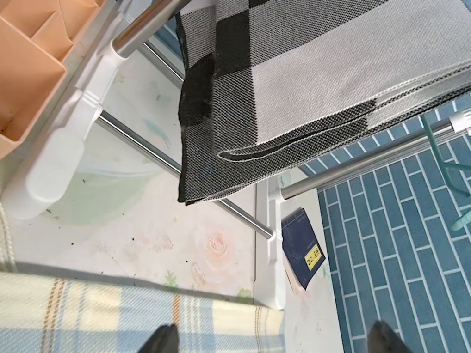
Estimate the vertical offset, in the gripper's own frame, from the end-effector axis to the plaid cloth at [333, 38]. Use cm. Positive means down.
-4.8
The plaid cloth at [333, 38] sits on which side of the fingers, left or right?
right
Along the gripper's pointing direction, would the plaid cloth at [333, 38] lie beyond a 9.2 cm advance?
Yep
